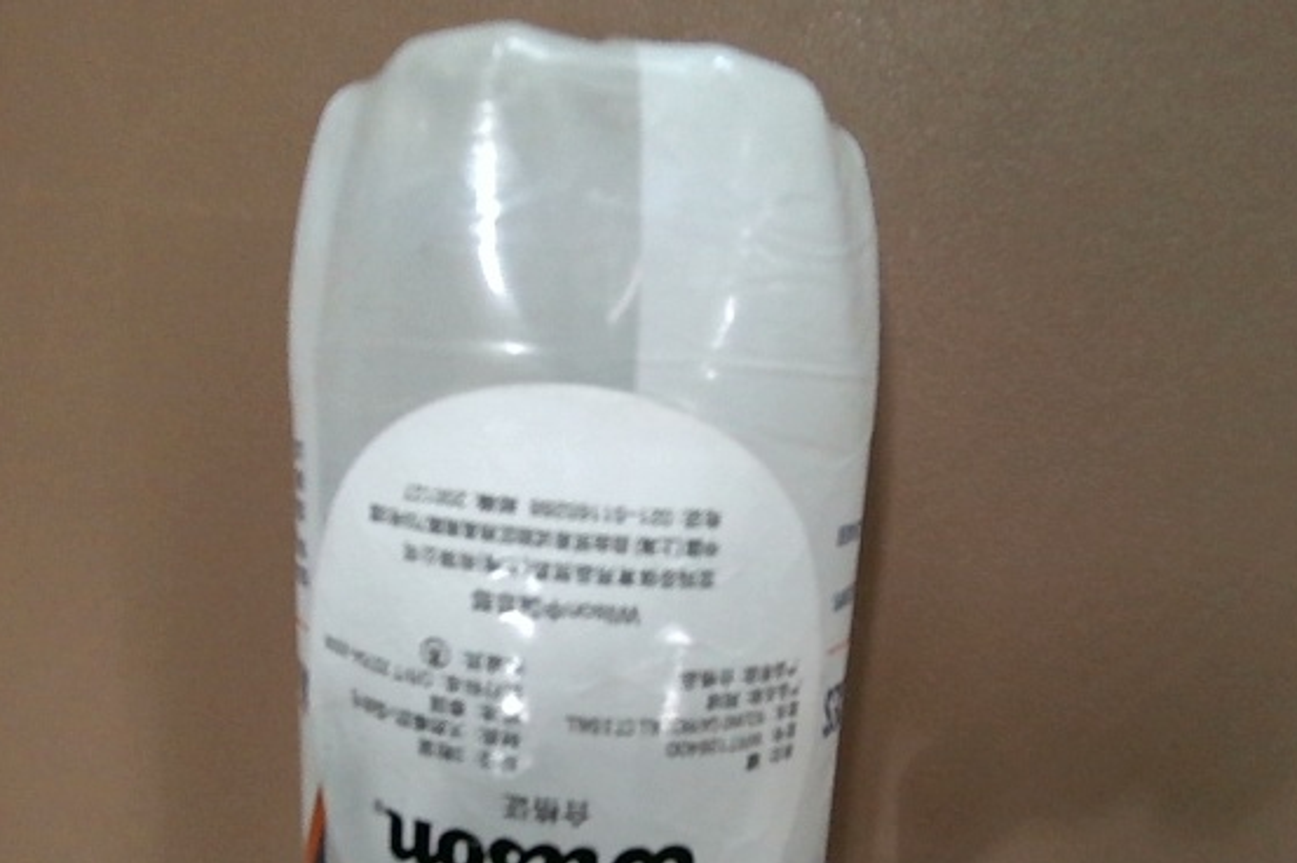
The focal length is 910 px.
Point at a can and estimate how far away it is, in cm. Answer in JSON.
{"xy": [582, 683], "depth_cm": 10.1}
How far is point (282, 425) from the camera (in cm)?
17.5
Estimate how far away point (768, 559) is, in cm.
10.7
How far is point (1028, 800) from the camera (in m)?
0.155
